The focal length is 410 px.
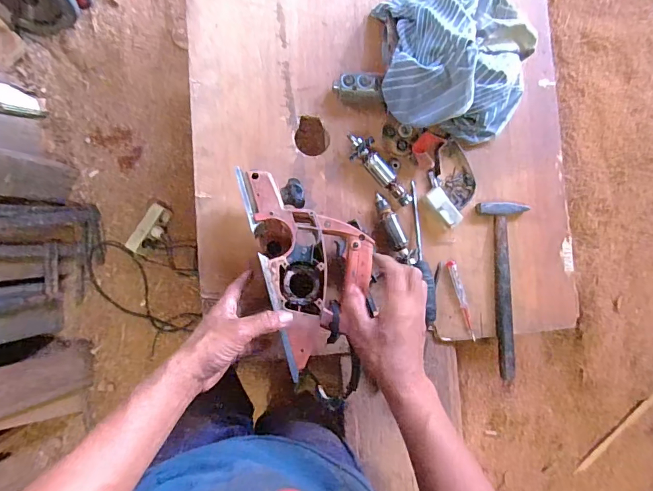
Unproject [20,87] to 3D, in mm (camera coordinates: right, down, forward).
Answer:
(-890, -465, 1273)

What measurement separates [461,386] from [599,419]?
0.326m

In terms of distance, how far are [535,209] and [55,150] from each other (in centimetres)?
135.3

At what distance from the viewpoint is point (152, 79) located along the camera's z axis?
1368 mm

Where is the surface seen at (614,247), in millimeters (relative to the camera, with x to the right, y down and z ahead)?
(576, 3, 788)

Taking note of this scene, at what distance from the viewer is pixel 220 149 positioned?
66.9 centimetres

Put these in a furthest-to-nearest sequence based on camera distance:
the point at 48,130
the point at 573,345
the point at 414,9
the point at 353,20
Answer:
the point at 48,130, the point at 573,345, the point at 353,20, the point at 414,9

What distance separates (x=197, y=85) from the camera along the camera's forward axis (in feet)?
2.201

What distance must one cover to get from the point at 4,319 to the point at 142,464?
105.3 cm

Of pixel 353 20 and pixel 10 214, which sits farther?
pixel 10 214

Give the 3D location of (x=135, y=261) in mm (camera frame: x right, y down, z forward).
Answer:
(-587, 49, 1333)

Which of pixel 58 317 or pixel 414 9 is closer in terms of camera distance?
pixel 414 9

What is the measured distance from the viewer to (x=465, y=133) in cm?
68.6

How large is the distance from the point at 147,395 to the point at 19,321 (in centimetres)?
107.7

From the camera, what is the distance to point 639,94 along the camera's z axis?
75.2 cm

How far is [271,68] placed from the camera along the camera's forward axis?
2.248 ft

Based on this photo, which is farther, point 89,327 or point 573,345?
point 89,327

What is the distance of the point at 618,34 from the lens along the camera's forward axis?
0.768m

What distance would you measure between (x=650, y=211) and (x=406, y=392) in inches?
27.15

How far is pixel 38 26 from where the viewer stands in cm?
131.0

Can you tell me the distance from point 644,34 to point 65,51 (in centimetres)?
156.3

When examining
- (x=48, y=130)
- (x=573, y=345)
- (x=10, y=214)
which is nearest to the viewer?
(x=573, y=345)

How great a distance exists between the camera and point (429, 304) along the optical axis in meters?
0.639
